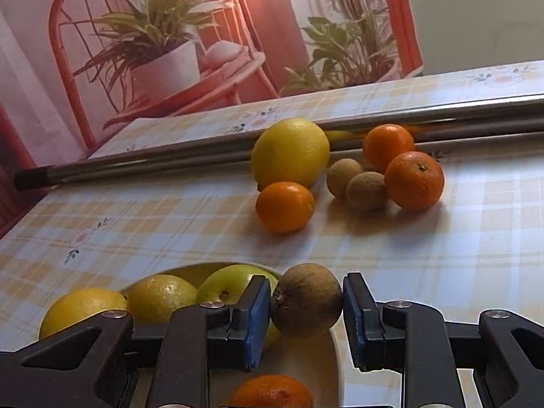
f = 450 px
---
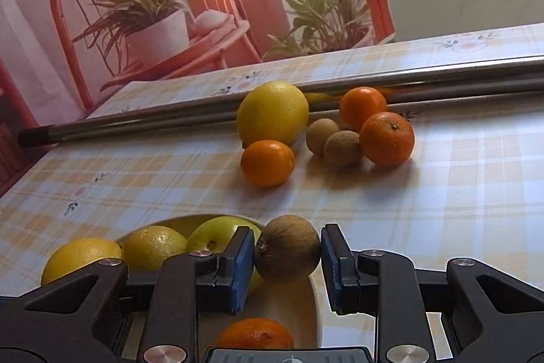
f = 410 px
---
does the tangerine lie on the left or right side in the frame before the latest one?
right

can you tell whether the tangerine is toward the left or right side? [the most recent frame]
right

